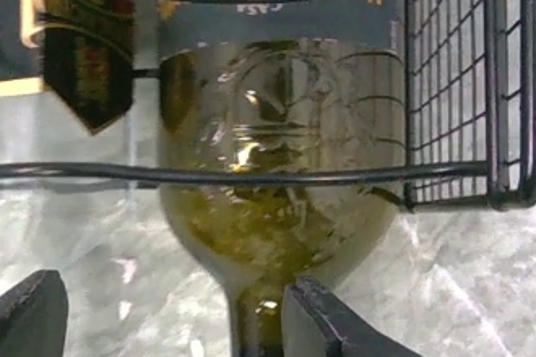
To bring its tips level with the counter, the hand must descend 11.8 cm.
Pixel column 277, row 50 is 7.7 cm above the counter.
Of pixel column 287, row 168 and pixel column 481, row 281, pixel column 287, row 168 is higher.
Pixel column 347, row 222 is 6.8 cm above the counter.
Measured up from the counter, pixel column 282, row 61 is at 7.7 cm.
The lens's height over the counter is 26.6 cm.
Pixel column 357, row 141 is 7.3 cm above the counter.
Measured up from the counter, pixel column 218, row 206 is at 6.9 cm.
